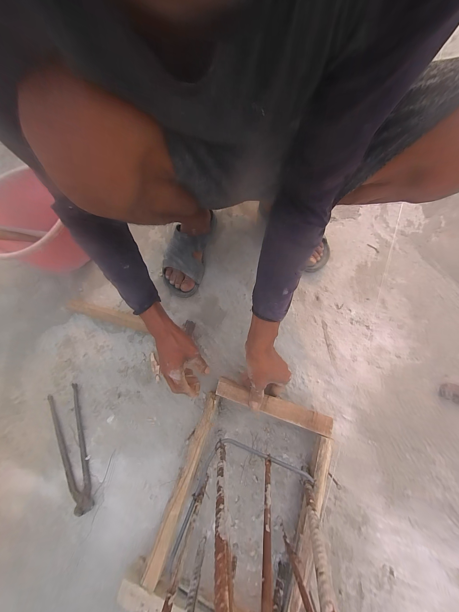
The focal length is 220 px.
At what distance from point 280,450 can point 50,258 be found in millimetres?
786

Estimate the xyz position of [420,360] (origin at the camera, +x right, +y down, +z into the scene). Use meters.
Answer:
(0.440, 0.125, 0.512)

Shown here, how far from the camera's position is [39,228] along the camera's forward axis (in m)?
0.563

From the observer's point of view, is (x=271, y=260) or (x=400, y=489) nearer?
(x=271, y=260)

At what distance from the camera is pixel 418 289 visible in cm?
57.6

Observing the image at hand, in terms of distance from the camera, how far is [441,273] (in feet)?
1.932

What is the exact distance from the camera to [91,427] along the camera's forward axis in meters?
0.488

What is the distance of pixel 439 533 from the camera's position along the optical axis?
0.408 m

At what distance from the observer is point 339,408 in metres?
0.483

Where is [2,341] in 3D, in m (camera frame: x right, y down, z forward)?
(-0.558, 0.088, 0.547)

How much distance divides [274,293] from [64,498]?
56.8cm

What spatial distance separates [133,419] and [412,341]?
2.186 ft

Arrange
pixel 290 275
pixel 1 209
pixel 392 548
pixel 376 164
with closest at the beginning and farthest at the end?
pixel 376 164 < pixel 290 275 < pixel 392 548 < pixel 1 209

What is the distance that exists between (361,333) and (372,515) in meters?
0.356

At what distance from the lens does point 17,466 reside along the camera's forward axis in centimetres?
47.0

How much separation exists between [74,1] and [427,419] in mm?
827

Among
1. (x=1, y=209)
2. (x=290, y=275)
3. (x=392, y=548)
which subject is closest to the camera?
(x=290, y=275)

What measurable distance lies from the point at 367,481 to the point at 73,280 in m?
0.862

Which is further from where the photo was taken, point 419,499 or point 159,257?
point 159,257

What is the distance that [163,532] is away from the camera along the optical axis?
1.248 ft

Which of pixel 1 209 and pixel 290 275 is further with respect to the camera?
pixel 1 209

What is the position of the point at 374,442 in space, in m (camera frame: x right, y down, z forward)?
(0.301, 0.283, 0.461)

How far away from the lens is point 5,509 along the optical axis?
0.433 metres
